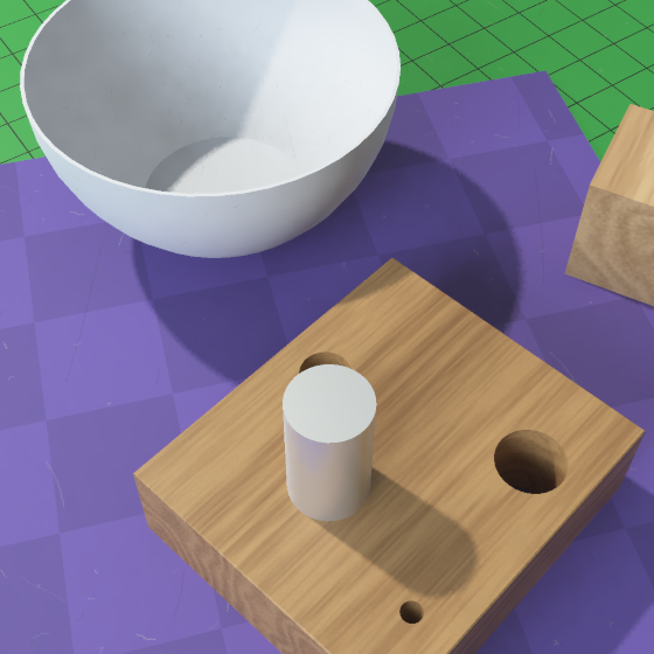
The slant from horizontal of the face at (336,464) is 90 degrees.
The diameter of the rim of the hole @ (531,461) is 2.3 cm.
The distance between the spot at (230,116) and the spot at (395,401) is 17.8 cm.
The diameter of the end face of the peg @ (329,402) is 2.6 cm.
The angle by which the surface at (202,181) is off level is 0 degrees.
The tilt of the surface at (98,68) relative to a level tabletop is 65 degrees.
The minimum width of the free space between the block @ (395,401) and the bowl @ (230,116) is 2.8 cm.
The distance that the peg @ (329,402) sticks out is 4.5 cm.
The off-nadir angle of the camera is 37 degrees.
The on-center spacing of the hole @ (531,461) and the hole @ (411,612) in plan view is 6.4 cm.
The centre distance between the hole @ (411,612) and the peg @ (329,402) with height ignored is 4.8 cm.
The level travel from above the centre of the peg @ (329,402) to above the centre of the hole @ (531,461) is 6.4 cm.
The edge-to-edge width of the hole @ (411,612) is 0.7 cm.
